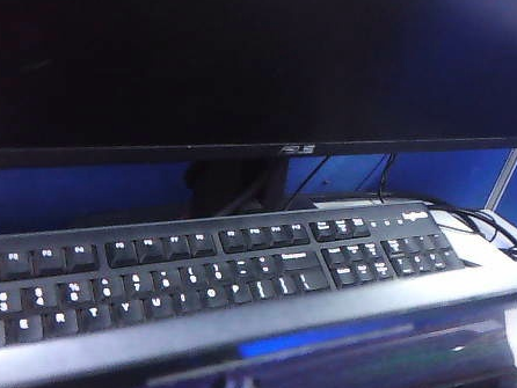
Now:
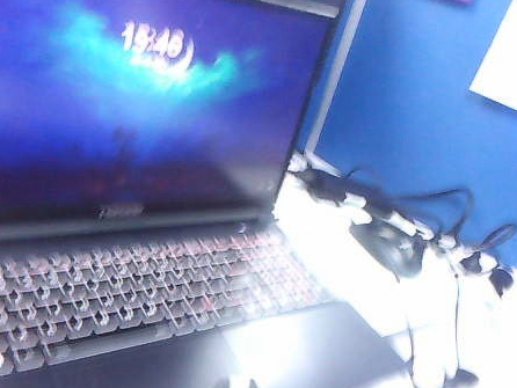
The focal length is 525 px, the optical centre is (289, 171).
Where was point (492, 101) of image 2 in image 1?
out of view
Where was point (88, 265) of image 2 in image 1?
out of view
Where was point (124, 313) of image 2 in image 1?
out of view
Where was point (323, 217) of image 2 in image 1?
out of view
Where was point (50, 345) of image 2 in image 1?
out of view
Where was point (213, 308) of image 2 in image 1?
out of view
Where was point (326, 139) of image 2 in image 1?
[513, 201]
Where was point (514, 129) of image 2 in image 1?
out of view
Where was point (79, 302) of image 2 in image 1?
out of view
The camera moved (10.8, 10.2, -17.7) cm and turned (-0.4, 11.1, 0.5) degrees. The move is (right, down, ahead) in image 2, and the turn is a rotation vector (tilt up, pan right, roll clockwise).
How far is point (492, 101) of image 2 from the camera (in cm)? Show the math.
In image 1: out of view, so can't triangulate
Depth ≈ 77.9 cm
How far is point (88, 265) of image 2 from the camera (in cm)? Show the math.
In image 1: out of view, so can't triangulate
Depth ≈ 43.1 cm
